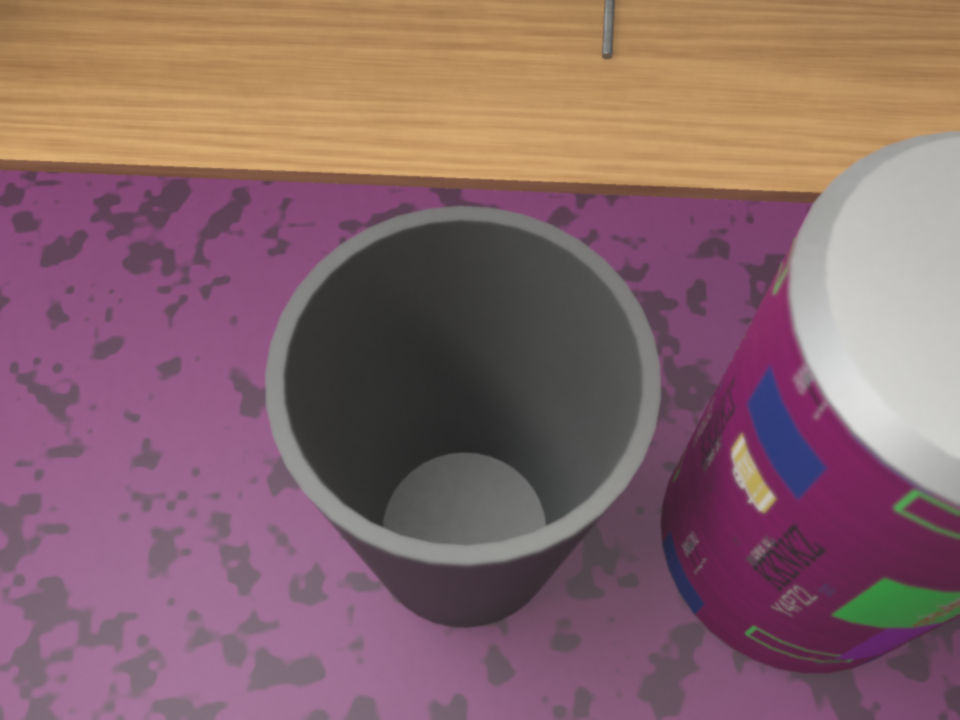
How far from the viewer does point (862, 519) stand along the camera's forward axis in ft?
0.52

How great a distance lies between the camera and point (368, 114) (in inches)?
12.14

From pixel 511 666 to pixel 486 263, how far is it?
0.335 feet

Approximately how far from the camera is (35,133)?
304 millimetres

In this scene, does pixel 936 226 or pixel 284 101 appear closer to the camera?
pixel 936 226

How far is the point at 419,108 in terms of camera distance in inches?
12.18

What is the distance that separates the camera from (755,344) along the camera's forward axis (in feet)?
0.56

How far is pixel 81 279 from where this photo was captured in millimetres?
288

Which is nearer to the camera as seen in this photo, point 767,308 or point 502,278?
point 767,308

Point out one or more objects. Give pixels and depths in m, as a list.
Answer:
- can (836, 433): 0.148 m

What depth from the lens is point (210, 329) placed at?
0.28 m

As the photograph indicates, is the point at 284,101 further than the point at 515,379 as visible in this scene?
Yes

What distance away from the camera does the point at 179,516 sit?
25.9 centimetres

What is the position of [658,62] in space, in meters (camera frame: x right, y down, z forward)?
(0.055, -0.091, 0.318)

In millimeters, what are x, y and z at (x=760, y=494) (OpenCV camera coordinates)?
(49, 23, 180)

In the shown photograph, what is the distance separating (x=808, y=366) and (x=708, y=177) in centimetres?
16.2

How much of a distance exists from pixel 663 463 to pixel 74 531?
14.9 centimetres

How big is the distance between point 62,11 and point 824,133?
237mm
